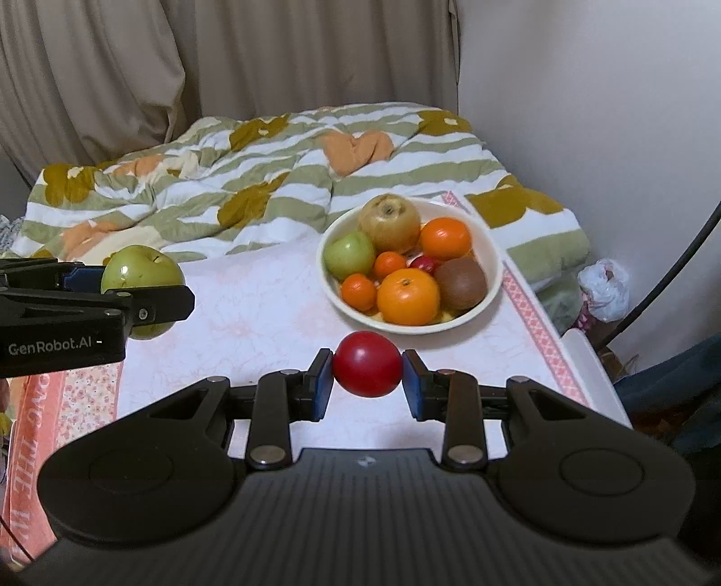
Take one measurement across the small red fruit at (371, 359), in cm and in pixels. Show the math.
True size ≈ 2.7 cm
Opposite edges: (354, 394), (383, 336)
Size in the image = sqrt((383 - 354)^2 + (394 - 336)^2) = 65 px
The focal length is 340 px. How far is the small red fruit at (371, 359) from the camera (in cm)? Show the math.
Depth = focal length * true size / size in the image = 340 * 2.7 / 65 = 14.1 cm
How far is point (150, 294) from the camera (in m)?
0.132
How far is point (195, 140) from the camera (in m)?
1.050
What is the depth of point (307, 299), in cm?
36.1
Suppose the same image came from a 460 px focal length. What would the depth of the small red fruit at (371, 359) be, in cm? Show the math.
Depth = focal length * true size / size in the image = 460 * 2.7 / 65 = 19.1 cm
